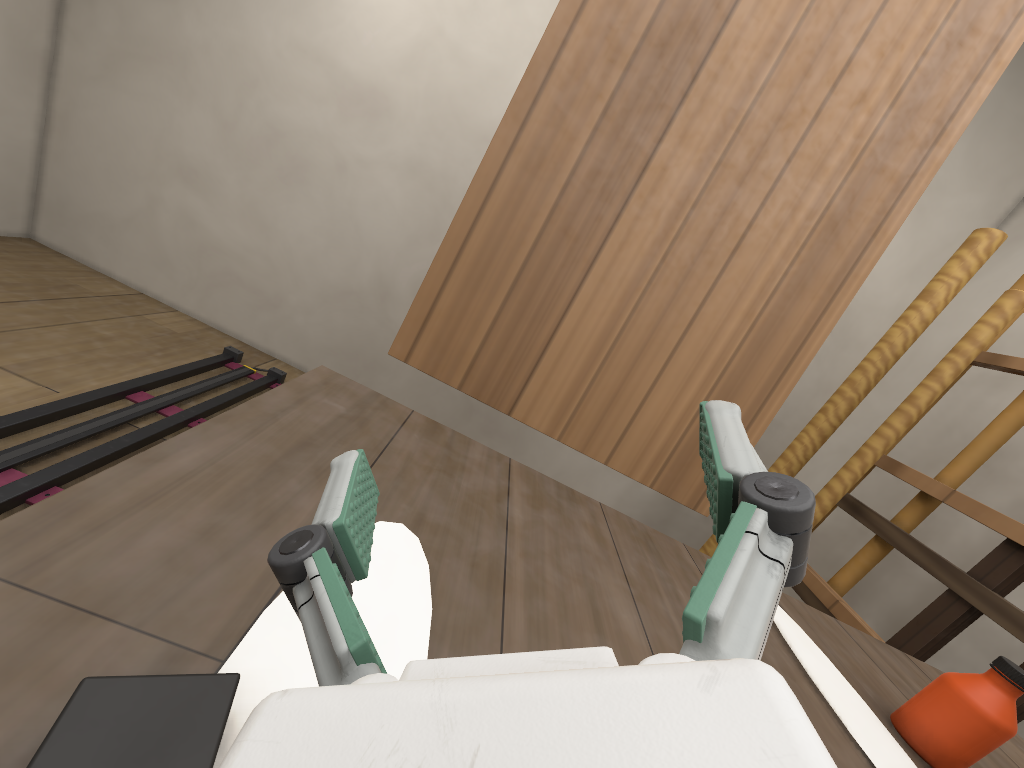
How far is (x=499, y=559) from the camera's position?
400mm

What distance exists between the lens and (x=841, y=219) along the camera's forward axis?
73.7cm

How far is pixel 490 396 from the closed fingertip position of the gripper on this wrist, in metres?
0.612

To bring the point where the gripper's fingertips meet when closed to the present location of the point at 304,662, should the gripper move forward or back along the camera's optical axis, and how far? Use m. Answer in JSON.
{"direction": "forward", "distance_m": 0.074}

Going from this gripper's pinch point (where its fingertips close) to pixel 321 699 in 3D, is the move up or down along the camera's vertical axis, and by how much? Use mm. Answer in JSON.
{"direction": "down", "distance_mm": 18}

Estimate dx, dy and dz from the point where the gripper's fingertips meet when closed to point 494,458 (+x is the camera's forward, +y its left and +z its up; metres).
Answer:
(0.438, 0.035, -0.093)

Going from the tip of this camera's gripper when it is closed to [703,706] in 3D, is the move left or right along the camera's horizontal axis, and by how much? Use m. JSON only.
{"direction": "right", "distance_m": 0.017}

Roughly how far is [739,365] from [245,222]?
85.55 inches

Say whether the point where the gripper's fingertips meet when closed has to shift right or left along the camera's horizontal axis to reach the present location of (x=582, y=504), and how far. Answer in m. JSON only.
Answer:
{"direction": "right", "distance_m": 0.110}

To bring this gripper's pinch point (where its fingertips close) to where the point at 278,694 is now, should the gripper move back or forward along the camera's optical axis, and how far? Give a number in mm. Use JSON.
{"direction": "back", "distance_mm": 100}

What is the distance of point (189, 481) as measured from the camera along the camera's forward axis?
0.987 feet

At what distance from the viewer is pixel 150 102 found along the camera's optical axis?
163.7 cm

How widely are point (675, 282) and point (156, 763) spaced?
842 mm

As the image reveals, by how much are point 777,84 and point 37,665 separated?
3.713 ft

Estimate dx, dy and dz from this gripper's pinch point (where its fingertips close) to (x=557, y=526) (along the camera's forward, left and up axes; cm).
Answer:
(35.7, -5.7, -17.1)

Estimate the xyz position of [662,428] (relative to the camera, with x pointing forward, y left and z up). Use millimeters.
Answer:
(797, -328, -97)

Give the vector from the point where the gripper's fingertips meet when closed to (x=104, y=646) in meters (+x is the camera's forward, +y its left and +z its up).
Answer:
(0.040, 0.225, -0.112)

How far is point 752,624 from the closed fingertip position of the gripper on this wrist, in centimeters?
9.5

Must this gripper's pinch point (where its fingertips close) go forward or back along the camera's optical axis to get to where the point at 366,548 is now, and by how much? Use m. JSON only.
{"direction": "back", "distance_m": 0.030}

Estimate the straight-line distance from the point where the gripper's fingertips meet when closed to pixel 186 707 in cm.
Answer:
19.6
